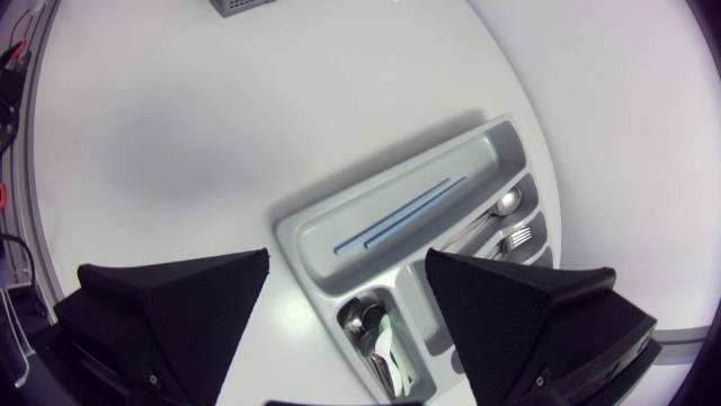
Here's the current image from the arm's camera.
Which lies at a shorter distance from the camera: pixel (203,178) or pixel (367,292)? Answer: Pixel (203,178).
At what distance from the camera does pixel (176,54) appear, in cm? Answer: 21.6 centimeters.
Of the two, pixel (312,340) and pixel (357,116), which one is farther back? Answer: Pixel (357,116).
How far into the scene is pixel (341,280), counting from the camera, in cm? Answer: 24.2 centimeters.
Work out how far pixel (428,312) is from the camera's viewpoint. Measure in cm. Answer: 27.0 centimeters.
